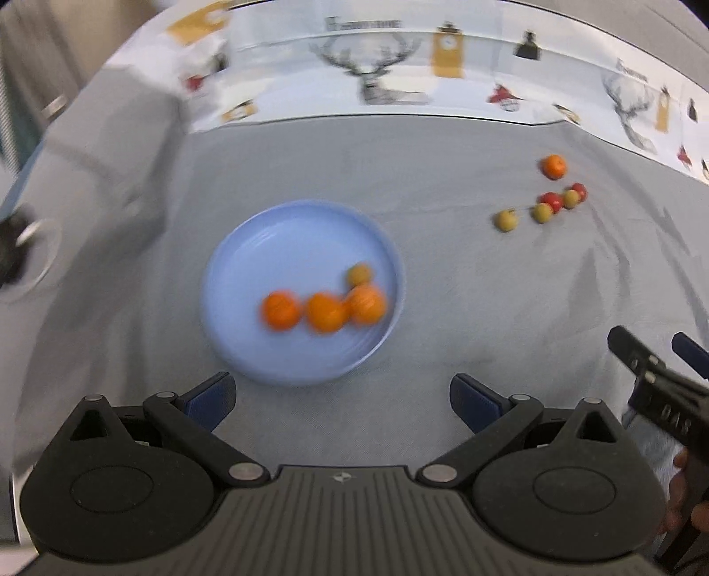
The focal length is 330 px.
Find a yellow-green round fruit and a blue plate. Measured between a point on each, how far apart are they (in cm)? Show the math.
Yellow-green round fruit: at (505, 220), depth ≈ 35.4 cm
Blue plate: at (301, 247), depth ≈ 34.8 cm
Offset in the image plane ≈ 24.1 cm
Depth offset = 35.4 − 34.8 = 0.6 cm
Distance = √(offset in the image plane² + depth offset²) = √(24.1² + 0.6²) = 24.1 cm
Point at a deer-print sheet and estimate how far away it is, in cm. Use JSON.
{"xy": [301, 59], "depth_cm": 48.6}
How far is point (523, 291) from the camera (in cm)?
32.9
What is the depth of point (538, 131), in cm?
44.8
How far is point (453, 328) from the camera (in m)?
0.31
